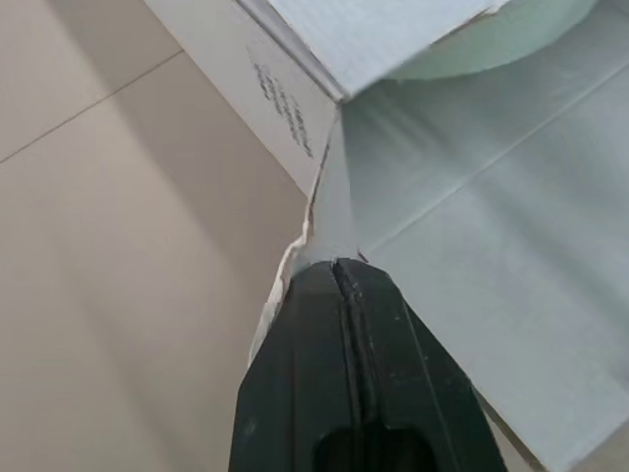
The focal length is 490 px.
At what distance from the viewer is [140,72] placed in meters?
0.221

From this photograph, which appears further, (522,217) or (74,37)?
(74,37)

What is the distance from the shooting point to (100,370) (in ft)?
0.552

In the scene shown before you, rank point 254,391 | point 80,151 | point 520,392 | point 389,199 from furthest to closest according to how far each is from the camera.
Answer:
point 80,151, point 389,199, point 520,392, point 254,391

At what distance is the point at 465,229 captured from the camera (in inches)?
6.74

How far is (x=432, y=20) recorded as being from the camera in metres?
0.097

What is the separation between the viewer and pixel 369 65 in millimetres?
93

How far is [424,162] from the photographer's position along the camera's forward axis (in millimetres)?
182

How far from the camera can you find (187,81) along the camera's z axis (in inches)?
8.47

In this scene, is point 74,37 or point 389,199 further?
point 74,37

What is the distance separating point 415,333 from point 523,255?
0.368 feet

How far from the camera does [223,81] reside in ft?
0.599

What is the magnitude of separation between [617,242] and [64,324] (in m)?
0.196

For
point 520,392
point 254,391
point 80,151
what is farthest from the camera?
point 80,151

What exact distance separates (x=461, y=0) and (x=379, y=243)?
8.9 centimetres

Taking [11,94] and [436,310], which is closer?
[436,310]

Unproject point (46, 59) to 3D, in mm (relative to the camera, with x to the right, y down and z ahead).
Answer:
(-128, -85, 233)

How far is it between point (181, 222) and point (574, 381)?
145 millimetres

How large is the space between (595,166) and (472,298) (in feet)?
0.222

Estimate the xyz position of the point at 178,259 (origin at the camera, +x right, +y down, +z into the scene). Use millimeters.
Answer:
(-50, 9, 182)

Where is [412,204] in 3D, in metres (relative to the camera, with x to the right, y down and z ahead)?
(0.035, -0.011, 0.175)

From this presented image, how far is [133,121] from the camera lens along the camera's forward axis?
0.211 m

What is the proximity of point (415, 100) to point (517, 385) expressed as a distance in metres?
0.111
